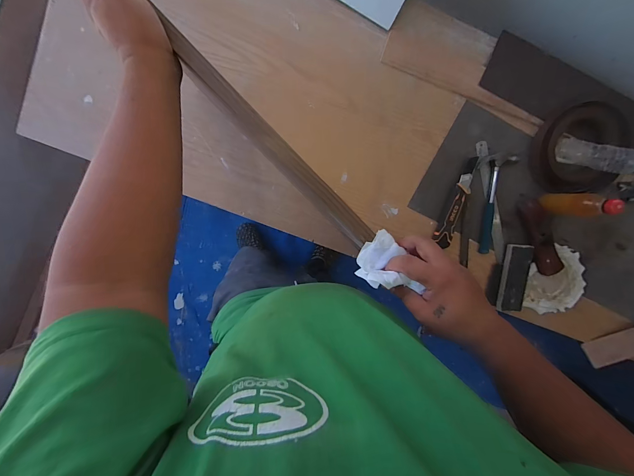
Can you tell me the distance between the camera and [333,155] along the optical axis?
26.81 inches

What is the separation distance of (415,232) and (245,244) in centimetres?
79.7

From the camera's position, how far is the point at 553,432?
0.30 m

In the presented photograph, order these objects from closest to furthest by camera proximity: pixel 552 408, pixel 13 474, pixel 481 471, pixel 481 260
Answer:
pixel 13 474, pixel 481 471, pixel 552 408, pixel 481 260

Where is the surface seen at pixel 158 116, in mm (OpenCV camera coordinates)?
(-164, -125, 297)

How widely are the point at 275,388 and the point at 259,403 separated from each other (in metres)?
0.02

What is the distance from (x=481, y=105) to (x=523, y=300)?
1.659ft

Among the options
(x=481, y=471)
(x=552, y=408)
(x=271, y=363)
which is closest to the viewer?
(x=481, y=471)

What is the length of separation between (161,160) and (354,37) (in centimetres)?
57.1

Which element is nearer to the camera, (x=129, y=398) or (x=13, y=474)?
(x=13, y=474)

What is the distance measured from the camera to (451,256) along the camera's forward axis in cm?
72.9

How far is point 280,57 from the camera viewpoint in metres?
0.64

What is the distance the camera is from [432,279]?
31.3 centimetres

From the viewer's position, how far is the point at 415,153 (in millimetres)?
690

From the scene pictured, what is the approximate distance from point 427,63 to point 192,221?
106.1cm

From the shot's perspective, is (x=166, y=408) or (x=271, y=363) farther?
(x=271, y=363)

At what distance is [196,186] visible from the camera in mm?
681

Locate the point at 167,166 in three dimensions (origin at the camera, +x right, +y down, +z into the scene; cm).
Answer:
(-15.4, -7.3, 29.5)

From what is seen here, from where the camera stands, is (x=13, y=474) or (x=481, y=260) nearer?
(x=13, y=474)

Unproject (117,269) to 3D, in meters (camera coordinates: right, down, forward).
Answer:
(-0.167, 0.026, 0.242)

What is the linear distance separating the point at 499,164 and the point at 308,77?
50.1cm

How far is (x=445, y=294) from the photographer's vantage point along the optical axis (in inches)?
12.11

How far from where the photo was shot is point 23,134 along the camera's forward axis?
25.07 inches
